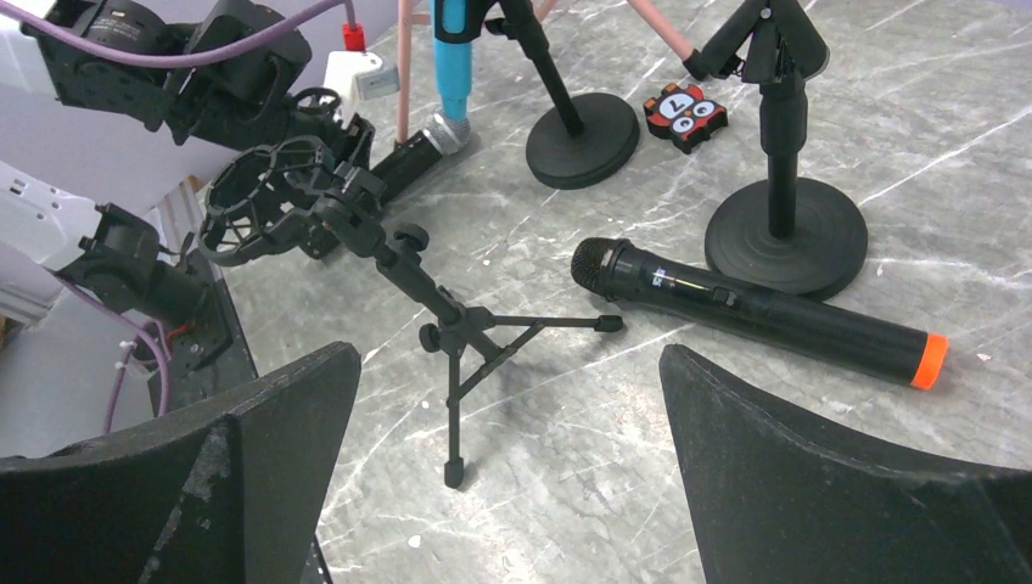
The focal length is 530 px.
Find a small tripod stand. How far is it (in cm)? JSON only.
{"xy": [306, 170], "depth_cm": 30.6}
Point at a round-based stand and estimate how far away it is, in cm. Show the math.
Pixel: (571, 163)
Edges: (532, 169), (635, 112)
Apparent span = √((635 − 532)² + (169 − 112)²) = 118 px
True span ≈ 11.2 cm
Depth = focal length × true span / apparent span = 530 × 11.2 / 118 = 50.3 cm
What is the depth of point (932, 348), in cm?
29.6
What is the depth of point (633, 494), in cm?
35.0
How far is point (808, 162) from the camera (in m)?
0.423
